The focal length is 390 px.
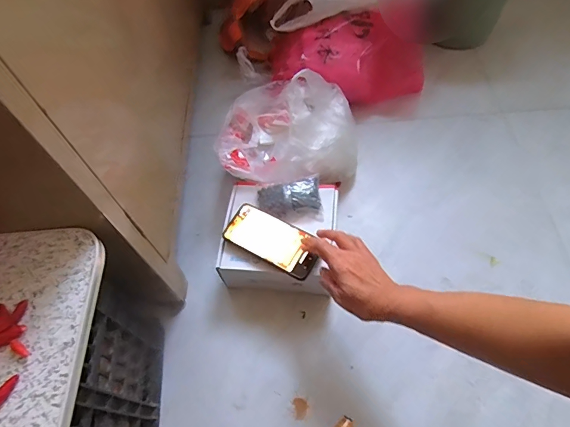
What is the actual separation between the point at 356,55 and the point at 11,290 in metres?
0.822

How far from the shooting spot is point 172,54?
957mm

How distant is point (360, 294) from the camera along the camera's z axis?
0.516 metres

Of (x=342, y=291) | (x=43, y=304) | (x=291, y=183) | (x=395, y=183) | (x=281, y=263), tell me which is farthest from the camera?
(x=395, y=183)

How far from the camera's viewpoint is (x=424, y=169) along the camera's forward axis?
2.818 feet

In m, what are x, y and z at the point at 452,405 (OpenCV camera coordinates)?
(0.264, 0.301, 0.618)

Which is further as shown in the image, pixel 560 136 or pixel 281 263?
pixel 560 136

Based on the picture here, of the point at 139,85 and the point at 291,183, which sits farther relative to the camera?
the point at 139,85

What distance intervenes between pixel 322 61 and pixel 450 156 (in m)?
0.354

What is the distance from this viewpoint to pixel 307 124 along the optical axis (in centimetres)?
75.2

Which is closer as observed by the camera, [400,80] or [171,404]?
[171,404]

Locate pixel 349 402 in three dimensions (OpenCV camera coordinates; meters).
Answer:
(0.101, 0.298, 0.619)

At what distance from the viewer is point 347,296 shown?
1.723 feet

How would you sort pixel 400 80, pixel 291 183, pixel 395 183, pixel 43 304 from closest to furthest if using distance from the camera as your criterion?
pixel 43 304 → pixel 291 183 → pixel 395 183 → pixel 400 80

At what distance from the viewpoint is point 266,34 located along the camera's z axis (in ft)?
3.583

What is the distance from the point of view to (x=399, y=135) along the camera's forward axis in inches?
36.11

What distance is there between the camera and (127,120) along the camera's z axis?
91.8 centimetres

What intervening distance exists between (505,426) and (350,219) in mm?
423

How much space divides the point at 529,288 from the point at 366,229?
0.310 metres

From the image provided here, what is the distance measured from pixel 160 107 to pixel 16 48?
40.0 centimetres

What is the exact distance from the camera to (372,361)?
0.652 metres

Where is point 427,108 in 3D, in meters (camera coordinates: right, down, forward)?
(0.345, -0.253, 0.949)

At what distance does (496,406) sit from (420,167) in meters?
0.473
